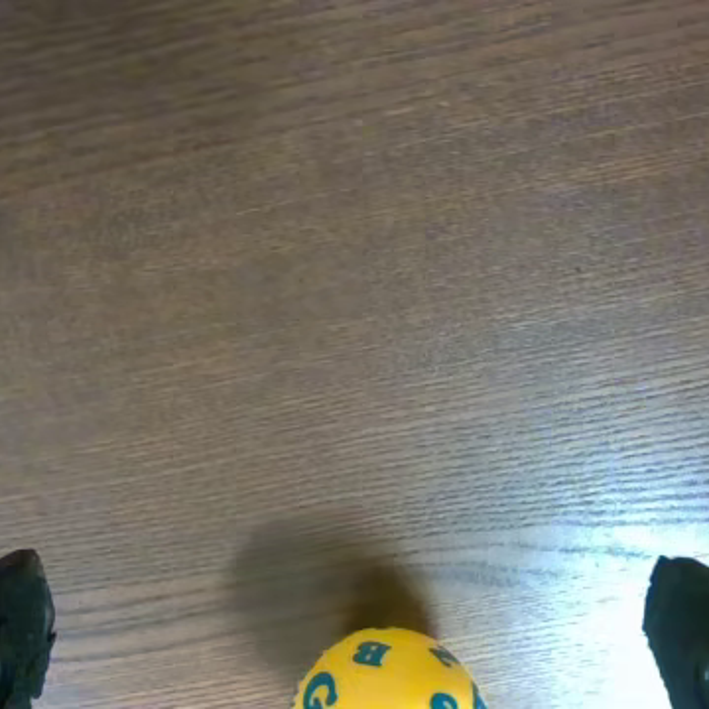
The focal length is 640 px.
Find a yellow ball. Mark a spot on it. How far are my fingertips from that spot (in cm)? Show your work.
Where the fingertips would meet: at (355, 587), depth ≈ 9.5 cm
Yellow ball: at (386, 670), depth ≈ 19.3 cm
Forward = object depth - fingertip depth = 19.3 - 9.5 = 9.8 cm
Right of the fingertips ≈ 0.9 cm
Down from the fingertips ≈ 6.2 cm
Total distance = sqrt(forward^2 + right^2 + down^2) = sqrt(9.8^2 + 0.9^2 + 6.2^2) = 11.6 cm
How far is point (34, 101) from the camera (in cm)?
20.2
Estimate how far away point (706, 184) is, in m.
0.208
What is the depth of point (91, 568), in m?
0.232
